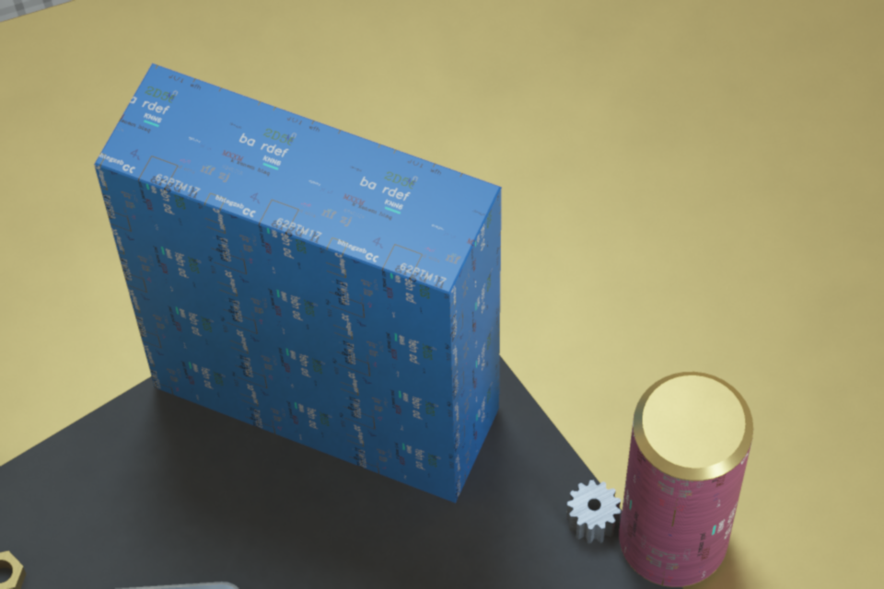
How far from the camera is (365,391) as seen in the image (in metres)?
1.123

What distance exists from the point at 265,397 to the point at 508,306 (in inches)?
5.70

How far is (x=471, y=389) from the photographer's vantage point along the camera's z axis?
1.128 metres

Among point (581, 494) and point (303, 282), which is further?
point (581, 494)

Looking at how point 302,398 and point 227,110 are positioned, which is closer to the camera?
point 227,110

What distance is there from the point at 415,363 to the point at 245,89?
11.50 inches

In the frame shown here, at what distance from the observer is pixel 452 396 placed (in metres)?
1.088

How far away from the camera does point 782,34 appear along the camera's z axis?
1.324 m

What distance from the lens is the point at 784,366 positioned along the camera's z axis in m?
1.227

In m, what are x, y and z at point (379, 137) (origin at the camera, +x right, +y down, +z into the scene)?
(-0.033, -0.084, 1.296)

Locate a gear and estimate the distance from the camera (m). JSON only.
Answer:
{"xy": [593, 512], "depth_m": 1.171}

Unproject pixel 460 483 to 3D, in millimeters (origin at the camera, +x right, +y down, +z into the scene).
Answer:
(9, 93, 1188)

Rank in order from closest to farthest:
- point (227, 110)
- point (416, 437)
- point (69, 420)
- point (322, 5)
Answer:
point (227, 110), point (416, 437), point (69, 420), point (322, 5)

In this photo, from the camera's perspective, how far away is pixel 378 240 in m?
1.016

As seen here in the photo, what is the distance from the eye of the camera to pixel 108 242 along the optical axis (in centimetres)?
126.8

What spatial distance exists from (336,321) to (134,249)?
0.100 m

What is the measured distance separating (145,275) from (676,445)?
0.840 ft

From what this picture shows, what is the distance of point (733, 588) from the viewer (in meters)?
1.170
